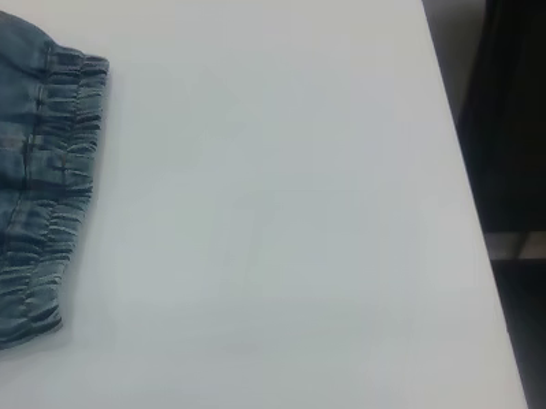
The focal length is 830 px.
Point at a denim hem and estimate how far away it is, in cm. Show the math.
Position in the image: (60, 151)
Opposite edges: (19, 197), (84, 212)
Span in pixels = sqrt((84 - 19)^2 + (212 - 197)^2) = 67 px
Physical span ≈ 4.1 cm
Depth = focal length * physical span / span in pixels = 830 * 4.1 / 67 = 50.8 cm
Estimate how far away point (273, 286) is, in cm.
47.3
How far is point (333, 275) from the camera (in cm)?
47.5
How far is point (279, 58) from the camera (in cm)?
57.2
